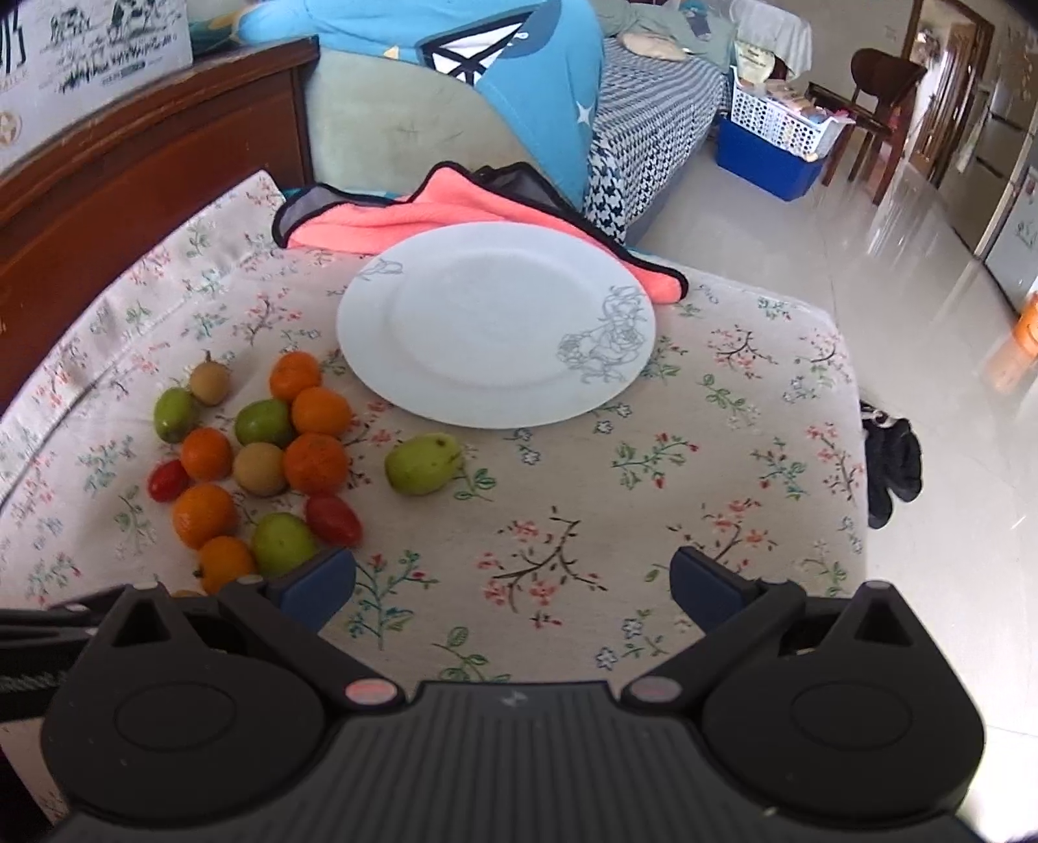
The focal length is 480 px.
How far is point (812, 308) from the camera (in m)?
0.366
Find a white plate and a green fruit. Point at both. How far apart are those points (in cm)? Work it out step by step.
White plate: pixel (495, 326), depth ≈ 30.5 cm
Green fruit: pixel (423, 463), depth ≈ 21.7 cm
Gap in the image plane ≈ 8.8 cm
Depth gap = 30.5 − 21.7 = 8.8 cm
Total distance = √(gap in the image plane² + depth gap²) = √(8.8² + 8.8²) = 12.4 cm
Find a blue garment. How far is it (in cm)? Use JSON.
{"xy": [531, 57], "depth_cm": 30.7}
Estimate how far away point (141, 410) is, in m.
0.252
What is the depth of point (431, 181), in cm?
37.8
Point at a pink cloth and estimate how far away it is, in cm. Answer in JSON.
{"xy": [448, 200], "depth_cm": 37.0}
